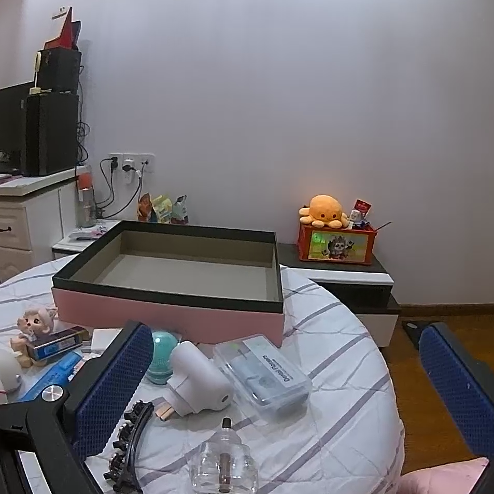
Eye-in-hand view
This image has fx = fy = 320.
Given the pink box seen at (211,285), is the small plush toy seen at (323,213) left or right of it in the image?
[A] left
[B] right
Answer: [B] right
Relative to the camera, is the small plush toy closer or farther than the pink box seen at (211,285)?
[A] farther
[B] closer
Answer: [A] farther
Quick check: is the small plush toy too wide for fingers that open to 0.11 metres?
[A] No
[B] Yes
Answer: [B] Yes
